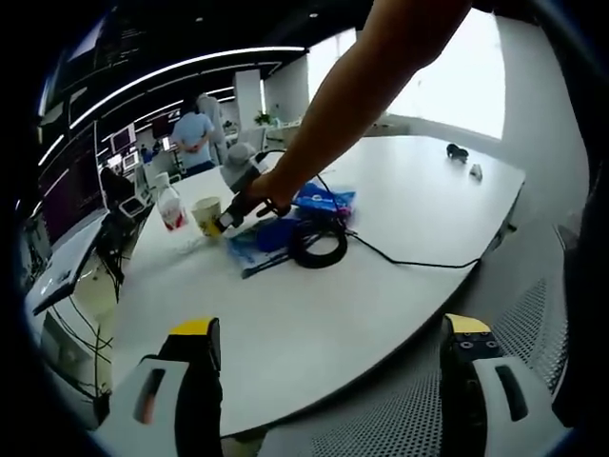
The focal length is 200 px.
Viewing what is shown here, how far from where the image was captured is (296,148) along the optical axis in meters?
0.267

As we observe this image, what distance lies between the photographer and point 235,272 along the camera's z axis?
1.048ft

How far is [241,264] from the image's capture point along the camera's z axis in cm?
31.5

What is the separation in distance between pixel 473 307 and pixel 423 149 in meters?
1.176

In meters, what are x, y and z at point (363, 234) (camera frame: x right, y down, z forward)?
(0.080, 0.001, 0.389)

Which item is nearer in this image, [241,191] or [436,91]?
[241,191]

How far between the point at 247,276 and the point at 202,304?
92 millimetres

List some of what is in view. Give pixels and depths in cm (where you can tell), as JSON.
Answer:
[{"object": "coiled black cable", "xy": [317, 244]}, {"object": "cup", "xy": [206, 214], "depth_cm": 36.7}, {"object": "red-and-white label", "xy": [169, 207], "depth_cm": 31.0}]

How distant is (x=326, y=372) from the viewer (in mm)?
182

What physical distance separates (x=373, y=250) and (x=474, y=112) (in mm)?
2485

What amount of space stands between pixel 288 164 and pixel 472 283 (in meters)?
0.355

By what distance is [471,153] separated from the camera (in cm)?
118.6

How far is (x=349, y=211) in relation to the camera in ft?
1.321

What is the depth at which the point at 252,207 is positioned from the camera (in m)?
0.363

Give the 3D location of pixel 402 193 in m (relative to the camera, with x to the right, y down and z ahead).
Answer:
(0.226, -0.116, 0.540)

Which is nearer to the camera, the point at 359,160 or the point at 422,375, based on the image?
the point at 422,375

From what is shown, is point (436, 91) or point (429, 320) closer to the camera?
point (429, 320)

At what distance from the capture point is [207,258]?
35.2 cm
